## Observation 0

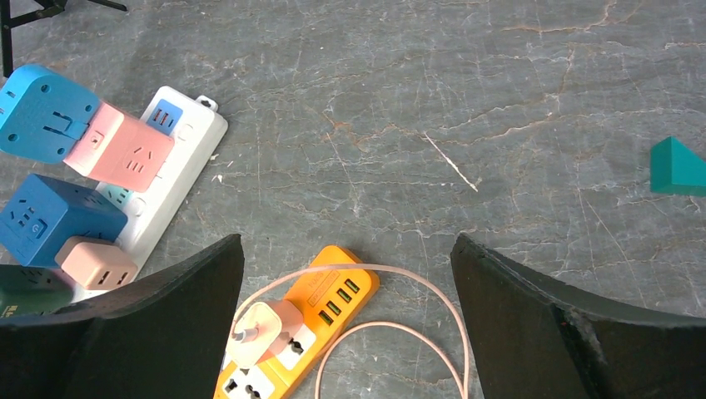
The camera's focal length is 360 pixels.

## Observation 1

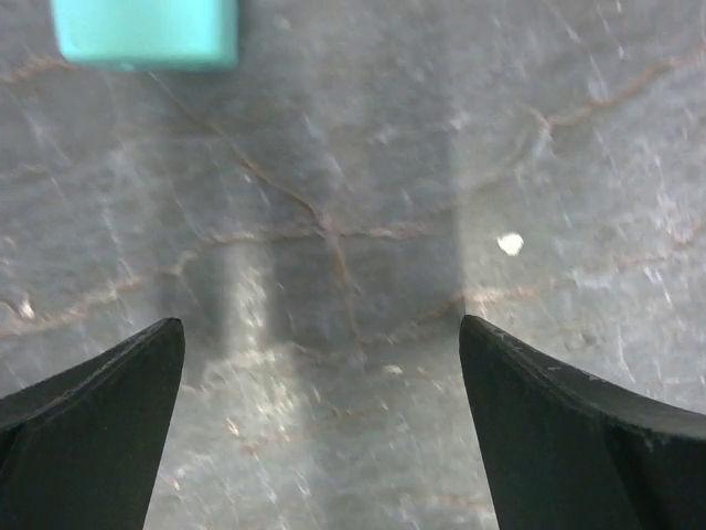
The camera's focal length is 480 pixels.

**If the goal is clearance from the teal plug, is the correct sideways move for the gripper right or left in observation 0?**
Left.

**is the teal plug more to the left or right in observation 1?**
Left.

